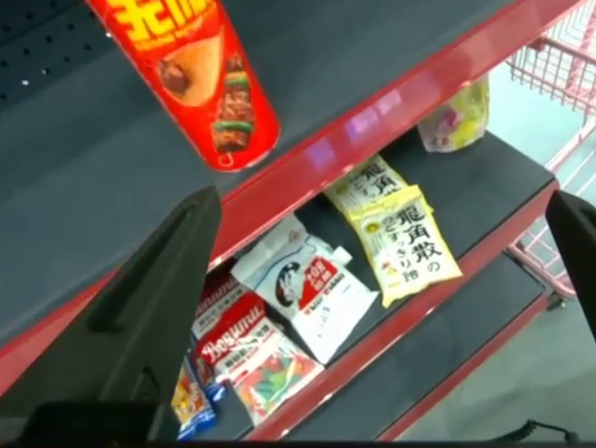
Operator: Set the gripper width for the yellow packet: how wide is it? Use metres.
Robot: Approximately 0.124 metres.
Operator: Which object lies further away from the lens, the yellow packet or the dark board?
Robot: The more distant is the yellow packet.
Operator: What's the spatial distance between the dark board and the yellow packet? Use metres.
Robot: It comes to 0.488 metres.
